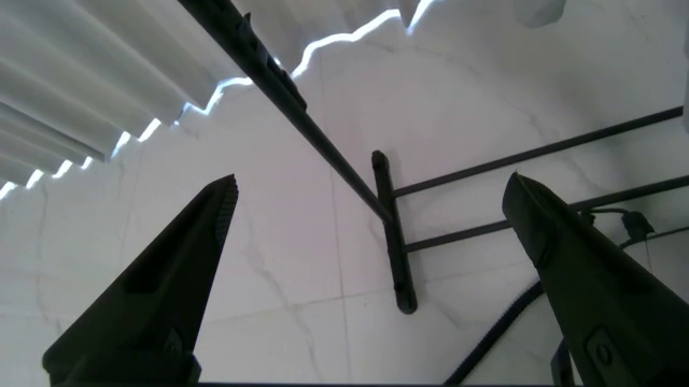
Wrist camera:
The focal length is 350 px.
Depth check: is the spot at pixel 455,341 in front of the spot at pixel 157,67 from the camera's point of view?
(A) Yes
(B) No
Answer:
A
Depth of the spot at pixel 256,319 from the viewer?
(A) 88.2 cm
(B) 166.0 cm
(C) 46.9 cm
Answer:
A
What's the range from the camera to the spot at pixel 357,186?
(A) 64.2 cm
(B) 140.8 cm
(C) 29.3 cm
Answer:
A
